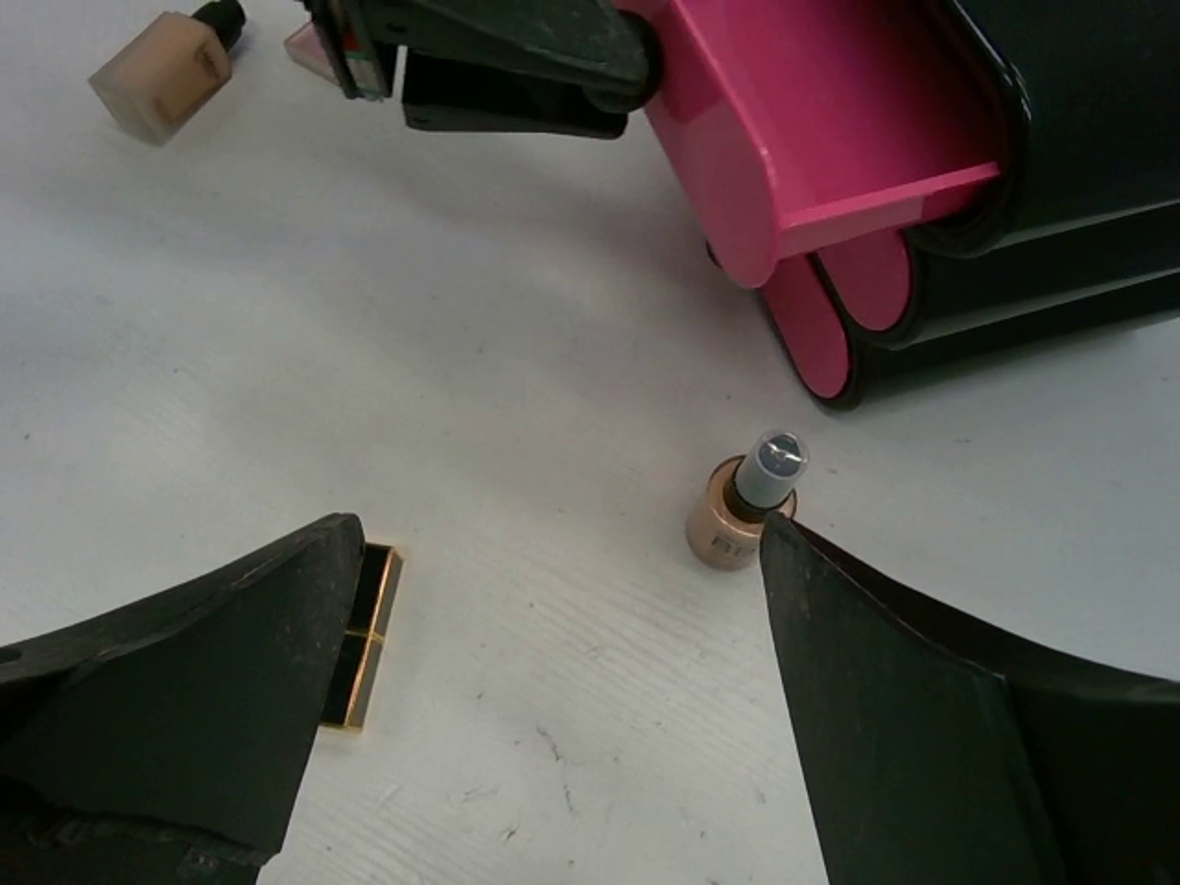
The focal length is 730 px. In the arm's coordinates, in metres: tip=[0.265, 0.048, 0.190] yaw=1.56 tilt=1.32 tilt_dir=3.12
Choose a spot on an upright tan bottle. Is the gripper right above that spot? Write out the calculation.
Upright tan bottle: pixel (738, 517)
Where the gripper would land: (557, 664)
Offset right in the picture ≈ 0.067 m
Offset up in the picture ≈ 0.047 m
Picture right, in the arm's axes = (cos(yaw), sin(yaw)) = (cos(1.56), sin(1.56)) = (0.011, 1.000)
Picture up, in the arm's axes = (-sin(yaw), cos(yaw)) = (-1.000, 0.011)
Move = offset right · picture right + offset up · picture up = 0.067 · (0.011, 1.000) + 0.047 · (-1.000, 0.011) = (-0.046, 0.068) m
New position = tip + move = (0.265, 0.048) + (-0.046, 0.068) = (0.219, 0.116) m
Length of the move = √((-0.046)² + 0.068²) = 0.082 m
Lined up (within 0.02 m)? 0.082 ≥ 0.02, so no
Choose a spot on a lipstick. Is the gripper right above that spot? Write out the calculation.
Lipstick: pixel (364, 637)
Where the gripper would land: (557, 664)
Offset right in the picture ≈ -0.078 m
Offset up in the picture ≈ 0.006 m
Picture right, in the arm's axes = (cos(yaw), sin(yaw)) = (cos(1.56), sin(1.56)) = (0.011, 1.000)
Picture up, in the arm's axes = (-sin(yaw), cos(yaw)) = (-1.000, 0.011)
Move = offset right · picture right + offset up · picture up = -0.078 · (0.011, 1.000) + 0.006 · (-1.000, 0.011) = (-0.007, -0.078) m
New position = tip + move = (0.265, 0.048) + (-0.007, -0.078) = (0.258, -0.030) m
Length of the move = √((-0.007)² + (-0.078)²) = 0.078 m
Lined up (within 0.02 m)? 0.078 ≥ 0.02, so no
